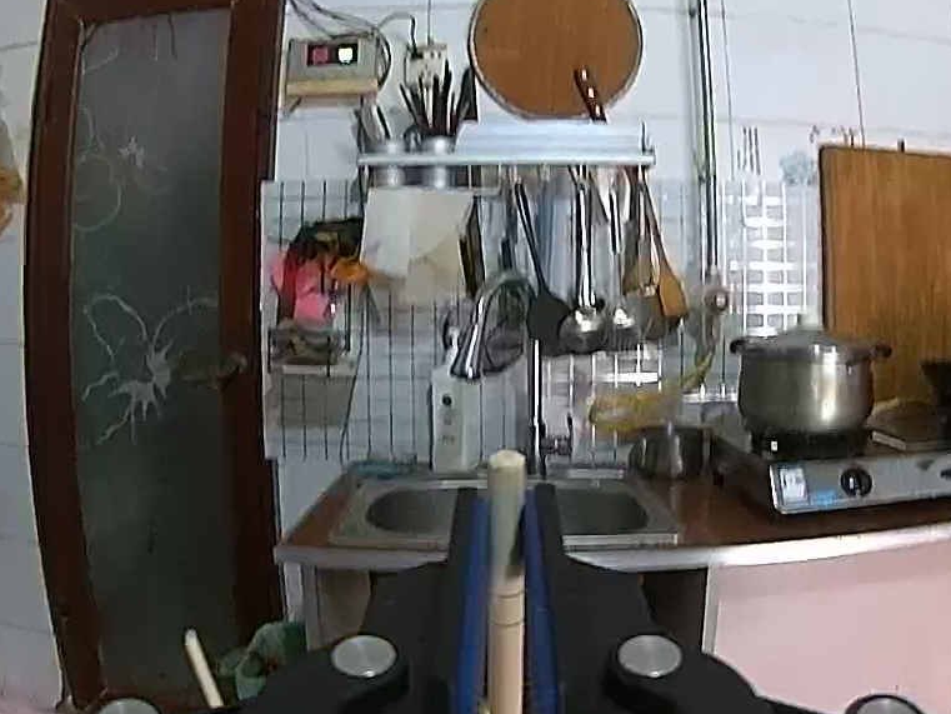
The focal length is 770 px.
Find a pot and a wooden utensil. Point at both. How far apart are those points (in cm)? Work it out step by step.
Pot: pixel (806, 379), depth ≈ 120.5 cm
Wooden utensil: pixel (549, 18), depth ≈ 159.2 cm
Gap across the image ≈ 84.7 cm
Depth gap = 159.2 - 120.5 = 38.7 cm
Straight-line distance = √(gap across the image² + depth gap²) = √(84.7² + 38.7²) = 93.1 cm
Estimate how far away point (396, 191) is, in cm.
146.9
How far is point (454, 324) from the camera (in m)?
1.580
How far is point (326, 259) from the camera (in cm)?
152.2
